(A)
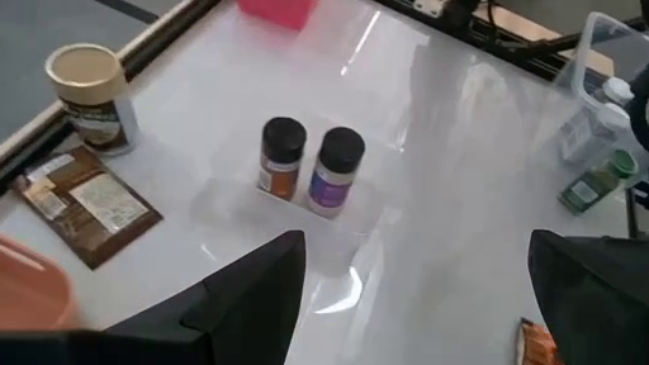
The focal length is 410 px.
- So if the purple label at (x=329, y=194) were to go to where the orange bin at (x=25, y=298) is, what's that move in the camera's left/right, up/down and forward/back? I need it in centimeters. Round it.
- Left by 26 cm, down by 9 cm, back by 9 cm.
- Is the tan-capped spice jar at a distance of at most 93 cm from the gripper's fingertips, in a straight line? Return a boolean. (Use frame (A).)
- True
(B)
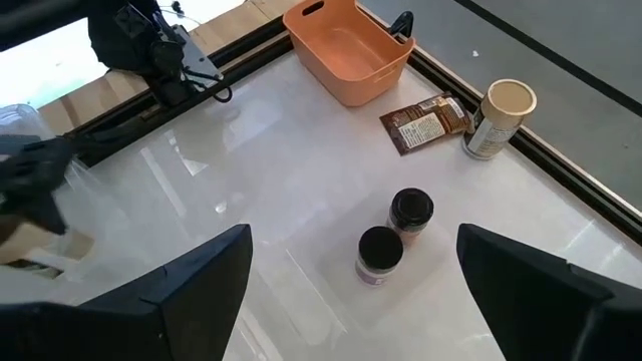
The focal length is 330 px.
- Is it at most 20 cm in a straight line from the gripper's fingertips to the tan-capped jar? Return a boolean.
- False
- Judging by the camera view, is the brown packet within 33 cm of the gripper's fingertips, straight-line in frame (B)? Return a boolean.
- False
